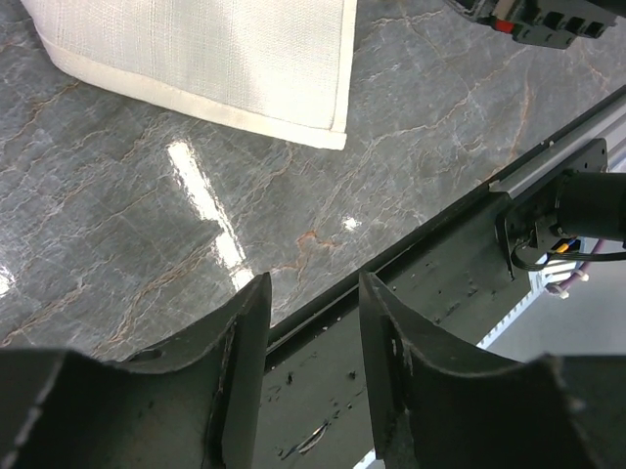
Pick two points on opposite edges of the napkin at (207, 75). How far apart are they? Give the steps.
Real size ≈ 14.8 cm
Edge pixels: (68, 75), (350, 75)
Size in the image = 350 − 68 = 282 px
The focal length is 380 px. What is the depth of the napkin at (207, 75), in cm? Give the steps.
Distance = focal length × real size ÷ size in the image = 380 × 14.8 ÷ 282 = 19.9 cm
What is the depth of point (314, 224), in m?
0.237
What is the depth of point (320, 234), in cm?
24.0
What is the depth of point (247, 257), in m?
0.216
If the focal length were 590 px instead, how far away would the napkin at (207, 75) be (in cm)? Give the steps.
Distance = focal length × real size ÷ size in the image = 590 × 14.8 ÷ 282 = 31.0 cm
